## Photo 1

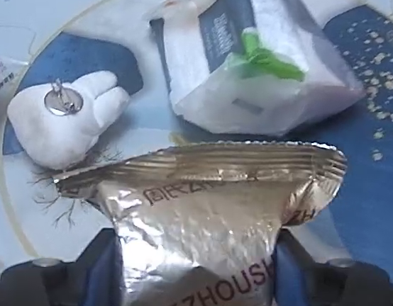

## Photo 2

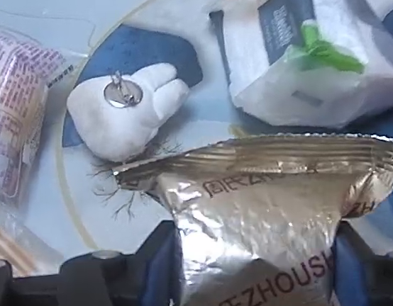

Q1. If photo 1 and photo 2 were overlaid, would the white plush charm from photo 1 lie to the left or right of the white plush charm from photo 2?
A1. left

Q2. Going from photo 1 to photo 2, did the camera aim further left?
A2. yes

